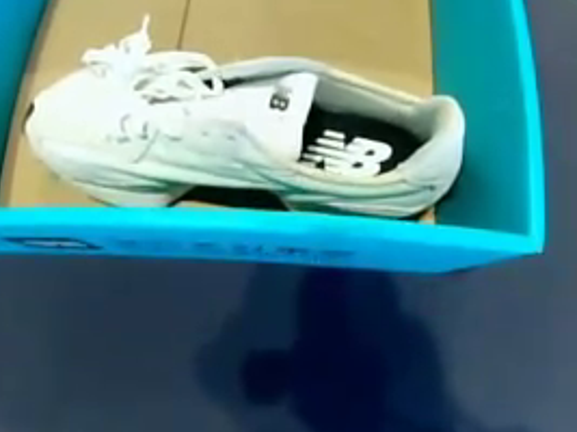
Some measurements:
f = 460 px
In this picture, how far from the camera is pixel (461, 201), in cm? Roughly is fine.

about 29 cm

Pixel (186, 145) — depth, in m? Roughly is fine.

about 0.24 m

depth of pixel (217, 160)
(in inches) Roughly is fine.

about 9 in

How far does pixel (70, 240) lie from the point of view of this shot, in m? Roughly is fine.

about 0.24 m

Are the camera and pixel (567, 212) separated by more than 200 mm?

yes

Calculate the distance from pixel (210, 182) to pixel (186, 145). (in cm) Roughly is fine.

about 3 cm

